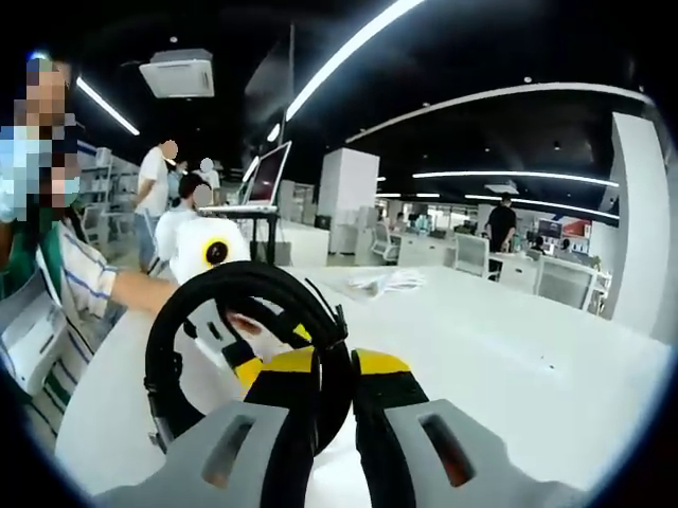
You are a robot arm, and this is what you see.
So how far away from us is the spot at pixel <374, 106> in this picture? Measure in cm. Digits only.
288.3

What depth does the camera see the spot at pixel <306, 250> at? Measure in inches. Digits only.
87.8

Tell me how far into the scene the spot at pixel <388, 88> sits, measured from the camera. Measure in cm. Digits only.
235.0

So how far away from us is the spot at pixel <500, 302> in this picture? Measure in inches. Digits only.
20.8

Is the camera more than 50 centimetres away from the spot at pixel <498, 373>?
nope

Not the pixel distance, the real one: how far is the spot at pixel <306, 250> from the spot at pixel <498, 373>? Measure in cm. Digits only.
208.4

